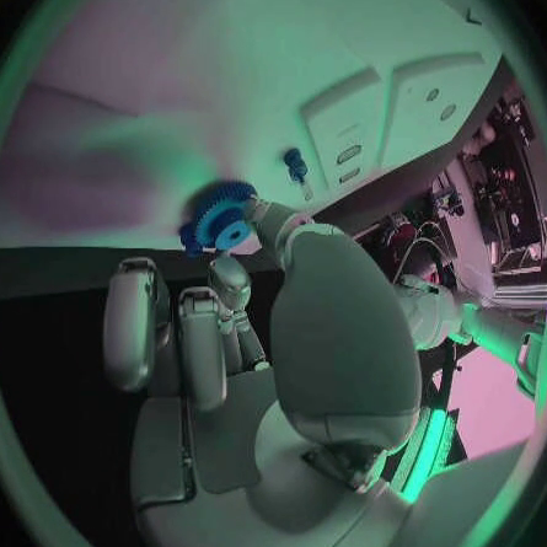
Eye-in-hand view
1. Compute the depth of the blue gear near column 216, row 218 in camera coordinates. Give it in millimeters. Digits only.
124
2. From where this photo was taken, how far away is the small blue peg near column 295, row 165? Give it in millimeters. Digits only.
110
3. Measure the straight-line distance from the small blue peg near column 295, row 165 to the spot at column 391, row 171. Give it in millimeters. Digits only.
181
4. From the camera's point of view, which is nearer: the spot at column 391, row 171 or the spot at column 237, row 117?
spot at column 237, row 117
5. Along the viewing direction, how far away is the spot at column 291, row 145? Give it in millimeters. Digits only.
105
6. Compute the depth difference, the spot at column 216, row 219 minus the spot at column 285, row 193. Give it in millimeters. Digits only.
-39
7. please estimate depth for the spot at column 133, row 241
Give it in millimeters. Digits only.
117
